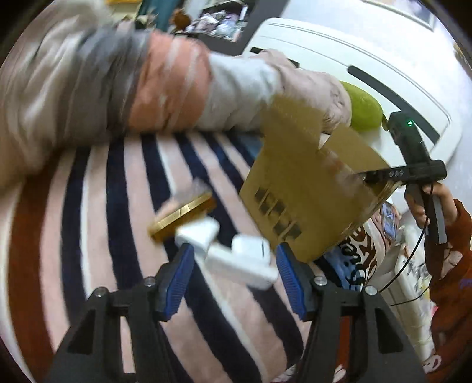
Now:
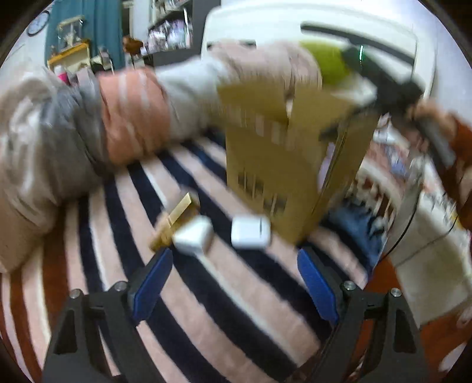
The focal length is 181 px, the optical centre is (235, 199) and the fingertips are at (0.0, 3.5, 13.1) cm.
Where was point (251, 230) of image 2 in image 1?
[254, 247]
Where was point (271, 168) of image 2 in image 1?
[301, 196]
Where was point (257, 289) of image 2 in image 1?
[248, 306]
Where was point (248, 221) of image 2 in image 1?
[252, 237]
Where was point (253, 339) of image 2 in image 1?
[233, 354]
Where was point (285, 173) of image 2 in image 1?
[314, 207]
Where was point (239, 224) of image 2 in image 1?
[243, 238]
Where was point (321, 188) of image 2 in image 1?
[346, 229]
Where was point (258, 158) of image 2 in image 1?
[292, 182]
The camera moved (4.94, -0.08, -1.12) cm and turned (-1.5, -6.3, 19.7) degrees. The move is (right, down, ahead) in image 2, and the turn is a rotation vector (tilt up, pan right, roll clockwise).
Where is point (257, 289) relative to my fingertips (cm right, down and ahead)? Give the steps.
Same point in image 1: (248, 306)
Lens distortion: too large to triangulate
Depth by eye ≈ 19.4 cm
Right of the camera ≈ 2.6 cm
Down from the camera ≈ 10.7 cm
Offset = (right, down, depth) − fingertips = (2.6, 10.7, 19.4) − (0.0, 3.5, 13.1) = (2.6, 7.2, 6.3) cm
Would closing now pinch that exact spot? no
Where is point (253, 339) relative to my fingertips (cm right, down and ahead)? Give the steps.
Same point in image 1: (233, 354)
Lens distortion: too large to triangulate
Depth by eye ≈ 15.1 cm
Right of the camera ≈ 1.9 cm
Down from the camera ≈ 15.1 cm
Offset = (right, down, depth) − fingertips = (1.9, 15.1, 15.1) − (0.0, 3.5, 13.1) = (1.9, 11.6, 2.0) cm
Would closing now pinch that exact spot? no
